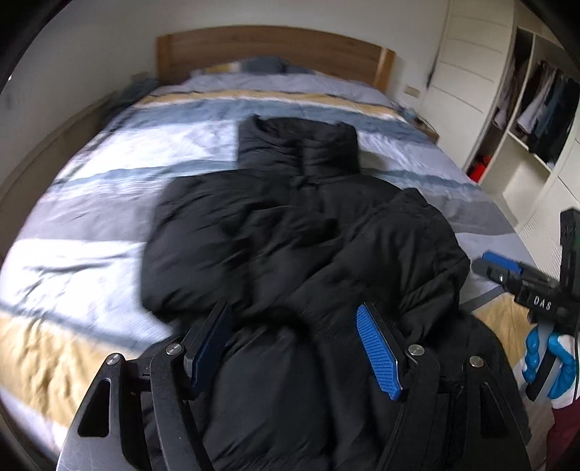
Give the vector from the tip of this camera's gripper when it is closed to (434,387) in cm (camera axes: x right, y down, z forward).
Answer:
(4.4, 0.9, -8.1)

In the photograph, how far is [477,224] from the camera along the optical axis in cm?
50.0

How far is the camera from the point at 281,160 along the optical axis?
441 millimetres

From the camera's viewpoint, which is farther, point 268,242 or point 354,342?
point 268,242

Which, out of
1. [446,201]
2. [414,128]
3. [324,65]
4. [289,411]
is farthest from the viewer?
[324,65]

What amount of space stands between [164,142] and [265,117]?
0.40 meters

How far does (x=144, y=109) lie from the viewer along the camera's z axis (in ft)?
2.66

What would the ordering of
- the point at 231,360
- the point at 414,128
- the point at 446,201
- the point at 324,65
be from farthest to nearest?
the point at 324,65 → the point at 414,128 → the point at 446,201 → the point at 231,360

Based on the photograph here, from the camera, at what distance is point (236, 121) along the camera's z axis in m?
0.71

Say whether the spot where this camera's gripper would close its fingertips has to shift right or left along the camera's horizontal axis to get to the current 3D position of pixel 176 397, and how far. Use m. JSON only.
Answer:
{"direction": "left", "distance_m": 0.034}

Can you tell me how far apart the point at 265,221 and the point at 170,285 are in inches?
5.29

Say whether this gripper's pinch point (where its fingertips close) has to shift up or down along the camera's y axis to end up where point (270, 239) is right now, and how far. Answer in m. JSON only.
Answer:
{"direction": "up", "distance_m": 0.043}

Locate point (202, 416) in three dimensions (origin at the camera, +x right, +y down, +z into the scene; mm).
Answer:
(-88, 162, 154)

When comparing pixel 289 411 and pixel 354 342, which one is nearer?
pixel 289 411

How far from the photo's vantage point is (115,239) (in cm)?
32.0

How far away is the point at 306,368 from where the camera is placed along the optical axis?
0.19 metres

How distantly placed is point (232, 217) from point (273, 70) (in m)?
1.53

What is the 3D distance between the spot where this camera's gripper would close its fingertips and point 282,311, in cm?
9.7

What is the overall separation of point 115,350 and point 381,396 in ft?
1.11

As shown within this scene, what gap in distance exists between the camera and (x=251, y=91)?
107.9 cm

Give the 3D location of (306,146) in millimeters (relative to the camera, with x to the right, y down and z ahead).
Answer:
(26, -220, 458)

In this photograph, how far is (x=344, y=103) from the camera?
1.12m

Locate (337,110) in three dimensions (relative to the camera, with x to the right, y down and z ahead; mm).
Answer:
(218, -695, 976)

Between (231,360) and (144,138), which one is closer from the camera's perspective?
(231,360)

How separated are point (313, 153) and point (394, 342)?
446 mm

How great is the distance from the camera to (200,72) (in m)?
1.14

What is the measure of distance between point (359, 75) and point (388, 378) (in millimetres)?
2006
